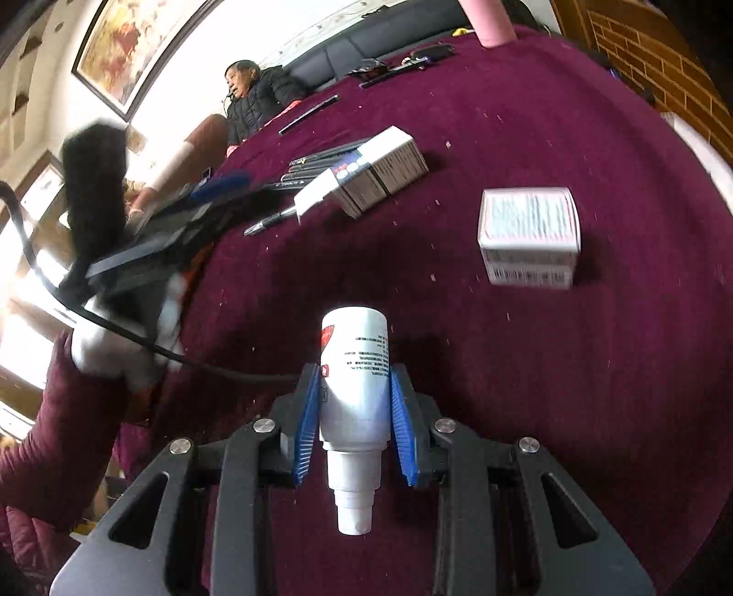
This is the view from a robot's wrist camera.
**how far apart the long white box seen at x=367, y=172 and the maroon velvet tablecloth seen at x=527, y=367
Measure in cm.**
Around 17.0 cm

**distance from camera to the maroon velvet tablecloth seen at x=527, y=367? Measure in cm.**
Around 10.8 cm

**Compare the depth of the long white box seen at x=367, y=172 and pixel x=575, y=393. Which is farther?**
The long white box seen at x=367, y=172

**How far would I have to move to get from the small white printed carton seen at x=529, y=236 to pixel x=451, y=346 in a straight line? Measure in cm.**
Around 6.6 cm

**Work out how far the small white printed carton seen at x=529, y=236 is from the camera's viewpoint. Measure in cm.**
Around 10.3 cm

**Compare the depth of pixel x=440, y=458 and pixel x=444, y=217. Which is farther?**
Pixel x=444, y=217

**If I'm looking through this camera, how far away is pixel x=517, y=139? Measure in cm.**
Around 16.9 cm

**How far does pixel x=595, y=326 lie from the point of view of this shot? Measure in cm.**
Around 9.5 cm

